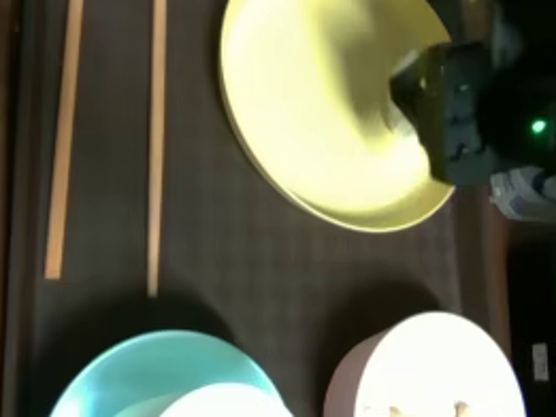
Operator: Which is farther away in this picture, point 465,277 or point 131,201? Tell me briefly.
Robot: Point 465,277 lies farther out.
Operator: Estimate how far from the lens point 456,39 is. Answer in centimeters. Tell me briefly.
Robot: The depth is 49.8 centimeters.
Operator: If I'm looking through this camera, how far away is point 199,201 (centimeters)? Tell me briefly.
Robot: Approximately 37.1 centimeters.
Operator: Camera-to-point 194,371 range (centimeters)? Tell me briefly.
Robot: The camera is 30.4 centimeters from point 194,371.
Operator: Give me the range from the camera to point 99,235. Answer in centimeters. Tell me briefly.
Robot: I'd say 33.8 centimeters.
Operator: What depth does the camera see point 62,164 at (centimeters)? Tell me briefly.
Robot: 33.4 centimeters or so.
